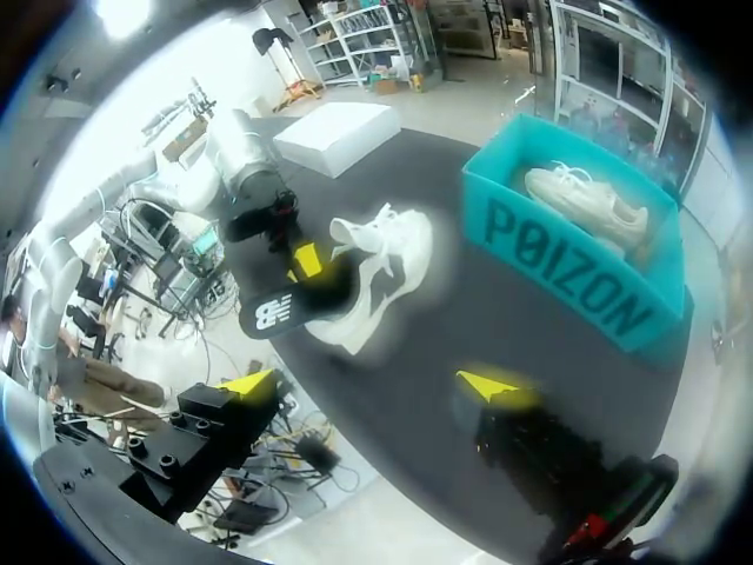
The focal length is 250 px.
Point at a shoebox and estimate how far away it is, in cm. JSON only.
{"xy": [341, 132], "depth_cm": 60.3}
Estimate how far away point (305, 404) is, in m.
1.03
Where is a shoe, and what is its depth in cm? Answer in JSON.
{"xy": [395, 236], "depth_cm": 39.3}
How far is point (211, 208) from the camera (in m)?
0.35
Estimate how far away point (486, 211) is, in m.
0.34
